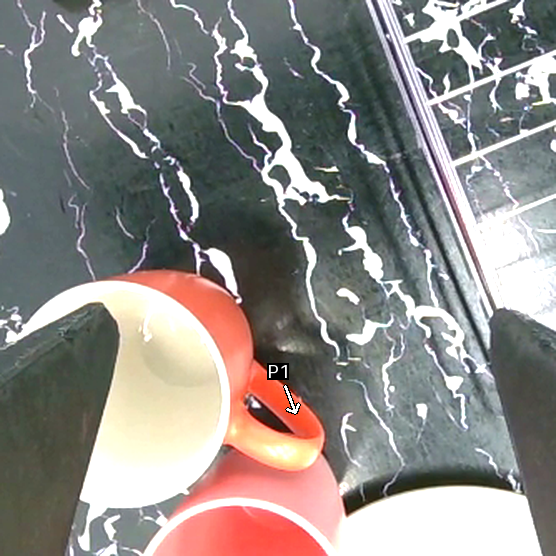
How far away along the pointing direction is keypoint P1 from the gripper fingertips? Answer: approx. 4.2cm
